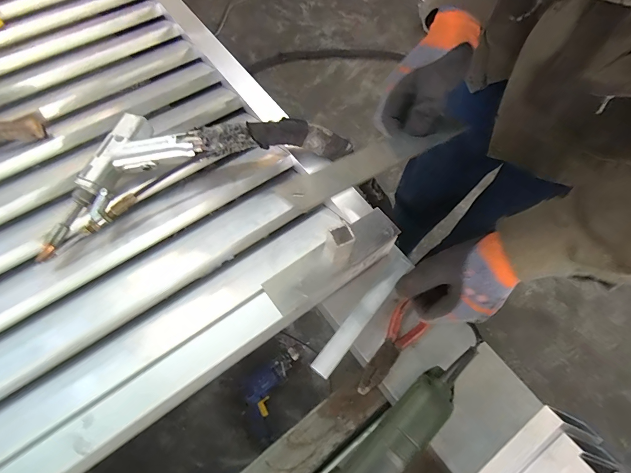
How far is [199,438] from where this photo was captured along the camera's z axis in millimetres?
998

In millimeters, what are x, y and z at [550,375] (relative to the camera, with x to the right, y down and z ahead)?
(738, 436, 1092)

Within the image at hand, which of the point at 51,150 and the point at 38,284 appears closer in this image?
the point at 38,284

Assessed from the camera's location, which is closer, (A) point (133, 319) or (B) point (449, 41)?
(B) point (449, 41)

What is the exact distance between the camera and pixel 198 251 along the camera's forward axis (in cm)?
49.0

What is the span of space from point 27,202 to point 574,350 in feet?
4.839

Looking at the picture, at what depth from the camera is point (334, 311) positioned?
1.627 feet

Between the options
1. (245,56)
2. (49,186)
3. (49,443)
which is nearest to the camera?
(49,443)

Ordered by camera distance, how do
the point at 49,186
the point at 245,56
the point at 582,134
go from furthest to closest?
the point at 245,56, the point at 49,186, the point at 582,134

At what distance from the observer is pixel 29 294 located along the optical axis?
44.0 cm

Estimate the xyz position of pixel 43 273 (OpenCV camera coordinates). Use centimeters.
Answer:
(-35.7, 4.9, 45.8)

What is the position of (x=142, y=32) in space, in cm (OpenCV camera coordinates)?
(-33.9, -39.9, 68.2)

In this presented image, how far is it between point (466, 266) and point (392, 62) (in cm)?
160.0

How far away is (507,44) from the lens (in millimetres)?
469

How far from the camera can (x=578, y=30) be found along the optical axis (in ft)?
1.145

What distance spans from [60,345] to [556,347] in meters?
1.322

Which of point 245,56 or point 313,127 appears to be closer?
point 313,127

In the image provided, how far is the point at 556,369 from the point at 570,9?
1114 mm

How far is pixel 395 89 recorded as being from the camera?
390 mm

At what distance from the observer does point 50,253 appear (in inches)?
17.83

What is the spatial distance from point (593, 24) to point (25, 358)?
717 mm

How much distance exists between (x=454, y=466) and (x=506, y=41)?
1.810ft

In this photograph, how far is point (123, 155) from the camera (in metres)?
0.497
